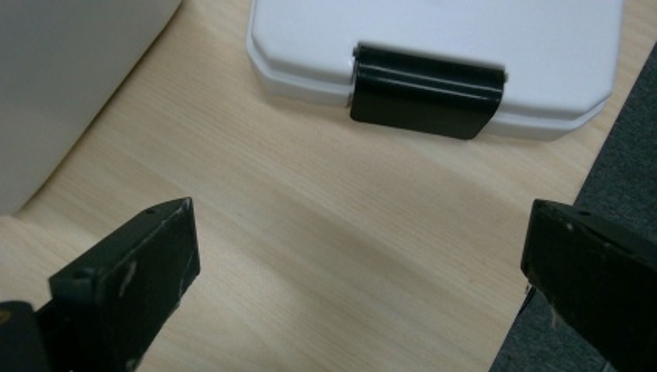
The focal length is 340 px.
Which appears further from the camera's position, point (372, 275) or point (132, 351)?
point (372, 275)

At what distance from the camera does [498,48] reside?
0.156 meters

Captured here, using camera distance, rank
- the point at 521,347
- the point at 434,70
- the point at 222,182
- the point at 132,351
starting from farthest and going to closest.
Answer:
the point at 521,347
the point at 222,182
the point at 434,70
the point at 132,351

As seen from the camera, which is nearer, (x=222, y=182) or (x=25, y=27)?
(x=25, y=27)

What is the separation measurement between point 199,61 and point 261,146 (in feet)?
0.193

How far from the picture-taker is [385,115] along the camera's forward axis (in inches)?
6.64

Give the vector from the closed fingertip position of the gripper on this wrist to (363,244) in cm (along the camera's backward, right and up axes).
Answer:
(-5.8, 0.9, -2.3)

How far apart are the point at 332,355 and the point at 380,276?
1.76 inches

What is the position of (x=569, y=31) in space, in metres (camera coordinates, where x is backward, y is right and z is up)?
(-0.157, 0.113, 0.072)

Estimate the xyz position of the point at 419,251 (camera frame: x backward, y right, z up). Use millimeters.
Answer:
(-169, 46, -33)

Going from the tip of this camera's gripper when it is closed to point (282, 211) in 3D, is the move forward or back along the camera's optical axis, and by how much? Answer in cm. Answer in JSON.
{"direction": "forward", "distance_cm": 5.9}

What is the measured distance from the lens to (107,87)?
0.165m

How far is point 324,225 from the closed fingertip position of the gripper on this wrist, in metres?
0.061

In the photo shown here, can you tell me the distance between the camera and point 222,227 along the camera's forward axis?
17.1 cm

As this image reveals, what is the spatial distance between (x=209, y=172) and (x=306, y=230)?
5.8 centimetres

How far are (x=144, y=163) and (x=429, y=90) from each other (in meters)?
0.147

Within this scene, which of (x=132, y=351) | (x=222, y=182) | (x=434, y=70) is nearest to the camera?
(x=132, y=351)

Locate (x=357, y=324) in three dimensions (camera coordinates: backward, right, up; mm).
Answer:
(-165, 14, -68)

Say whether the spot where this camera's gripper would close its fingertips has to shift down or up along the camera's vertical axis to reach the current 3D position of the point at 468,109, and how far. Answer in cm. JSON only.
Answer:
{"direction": "up", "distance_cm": 4.2}

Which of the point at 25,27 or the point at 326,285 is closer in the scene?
the point at 25,27

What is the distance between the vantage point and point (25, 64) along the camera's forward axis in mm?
123

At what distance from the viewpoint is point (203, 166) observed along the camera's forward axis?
17.5cm

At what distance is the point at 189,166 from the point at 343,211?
8.3 cm

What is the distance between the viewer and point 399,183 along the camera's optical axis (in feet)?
0.570

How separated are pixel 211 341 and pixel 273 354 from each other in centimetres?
3.1

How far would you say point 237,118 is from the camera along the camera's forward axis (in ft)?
0.583

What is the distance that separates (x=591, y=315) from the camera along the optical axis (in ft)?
0.230
